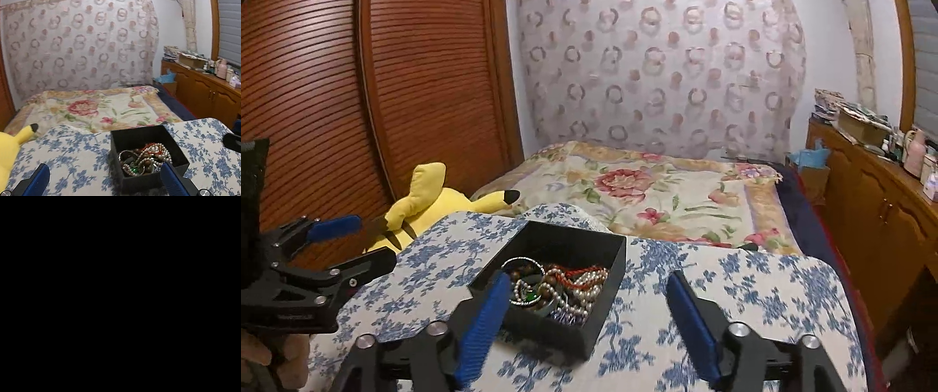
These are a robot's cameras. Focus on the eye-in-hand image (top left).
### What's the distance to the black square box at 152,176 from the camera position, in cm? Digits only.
20.3

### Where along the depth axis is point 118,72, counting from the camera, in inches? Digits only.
86.8

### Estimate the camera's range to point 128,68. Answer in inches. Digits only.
86.8

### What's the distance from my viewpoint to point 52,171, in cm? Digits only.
25.0

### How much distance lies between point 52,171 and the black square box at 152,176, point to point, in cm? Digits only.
20.9

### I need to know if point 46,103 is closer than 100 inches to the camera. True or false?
true

